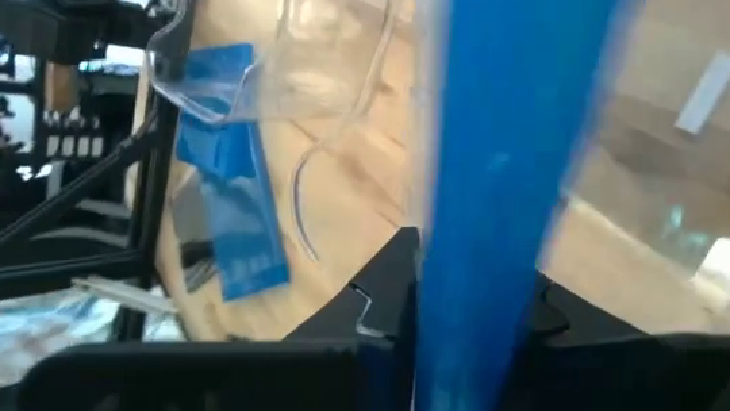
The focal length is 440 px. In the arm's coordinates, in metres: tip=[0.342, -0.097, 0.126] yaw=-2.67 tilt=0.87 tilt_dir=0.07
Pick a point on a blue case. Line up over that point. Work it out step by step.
Blue case: at (221, 149)
Spot straight below the gripper: (644, 209)
Offset right in the picture: about -0.417 m
Offset up in the picture: about 0.031 m
Picture right, in the arm's axes = (cos(yaw), sin(yaw)) = (cos(-2.67), sin(-2.67)) = (-0.891, -0.454)
Picture up, in the arm's axes = (-sin(yaw), cos(yaw)) = (0.454, -0.891)
Move = offset right * picture right + offset up * picture up = -0.417 * (-0.891, -0.454) + 0.031 * (0.454, -0.891) = (0.386, 0.162) m
Goal = tip + move = (0.342, -0.097) + (0.386, 0.162) = (0.728, 0.065) m
Distance to move = sqrt(0.386^2 + 0.162^2) = 0.419 m
Lined up to begin with (within 0.02 m)? 0.419 >= 0.02, so no
